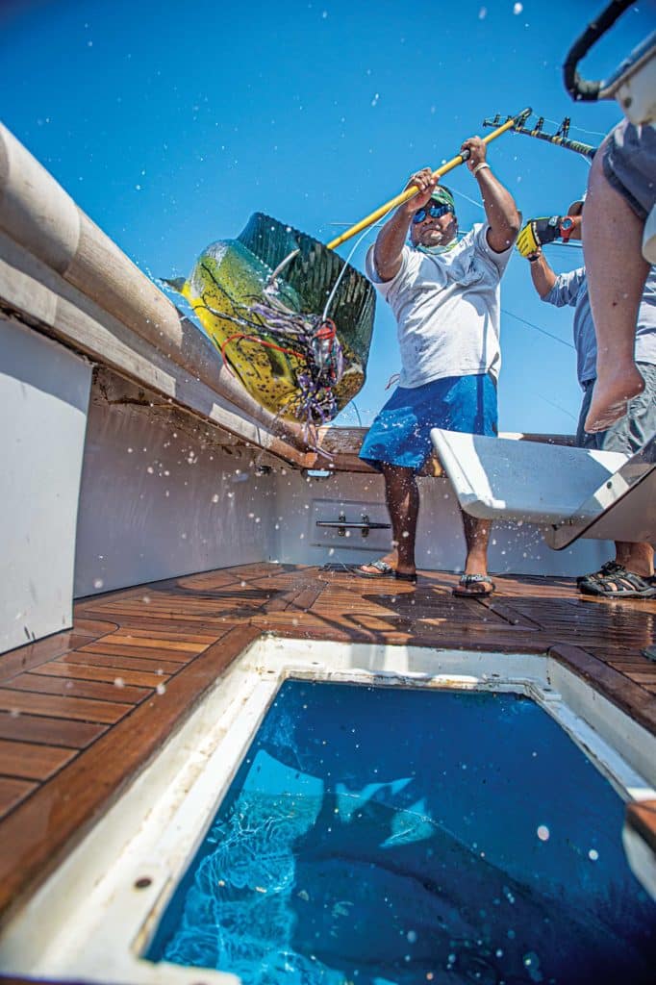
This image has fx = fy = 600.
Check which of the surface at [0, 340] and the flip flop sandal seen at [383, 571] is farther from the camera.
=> flip flop sandal seen at [383, 571]
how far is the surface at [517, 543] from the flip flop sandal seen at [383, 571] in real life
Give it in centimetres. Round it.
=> 111
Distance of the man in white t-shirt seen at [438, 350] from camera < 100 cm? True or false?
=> false
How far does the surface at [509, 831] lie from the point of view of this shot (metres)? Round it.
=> 1.14
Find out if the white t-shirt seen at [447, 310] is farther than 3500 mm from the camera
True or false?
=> false
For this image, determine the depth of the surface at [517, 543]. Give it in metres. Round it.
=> 3.35
